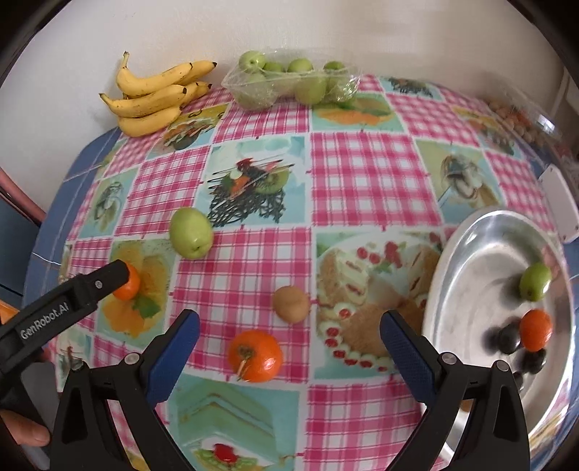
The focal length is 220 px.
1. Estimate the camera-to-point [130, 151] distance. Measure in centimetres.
30.0 cm
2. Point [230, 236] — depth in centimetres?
19.4 cm
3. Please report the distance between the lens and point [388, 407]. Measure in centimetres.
12.0 cm
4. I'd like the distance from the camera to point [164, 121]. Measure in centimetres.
29.0 cm
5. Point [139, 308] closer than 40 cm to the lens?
Yes
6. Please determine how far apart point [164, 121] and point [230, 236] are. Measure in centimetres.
27.7 cm
